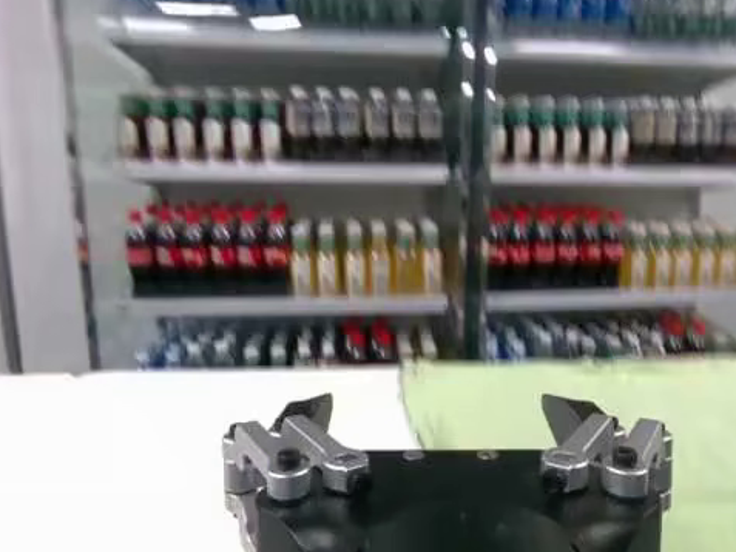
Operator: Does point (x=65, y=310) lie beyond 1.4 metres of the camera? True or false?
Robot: true
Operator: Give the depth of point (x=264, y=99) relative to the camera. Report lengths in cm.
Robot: 124.3 centimetres
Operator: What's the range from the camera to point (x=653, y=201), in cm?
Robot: 143.6 centimetres
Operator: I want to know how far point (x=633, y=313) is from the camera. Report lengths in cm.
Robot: 145.6 centimetres
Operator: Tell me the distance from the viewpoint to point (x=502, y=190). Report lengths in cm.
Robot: 142.3 centimetres
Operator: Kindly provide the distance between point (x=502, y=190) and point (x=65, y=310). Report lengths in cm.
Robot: 167.5 centimetres
